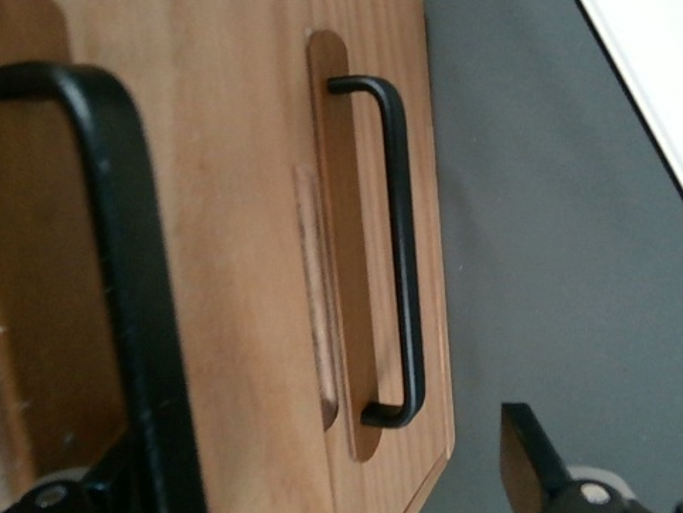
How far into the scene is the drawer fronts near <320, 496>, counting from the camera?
24.5 centimetres
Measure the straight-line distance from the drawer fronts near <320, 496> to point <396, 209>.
13.1 centimetres
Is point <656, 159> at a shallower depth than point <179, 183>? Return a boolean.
false
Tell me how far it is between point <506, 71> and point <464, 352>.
19.5 centimetres
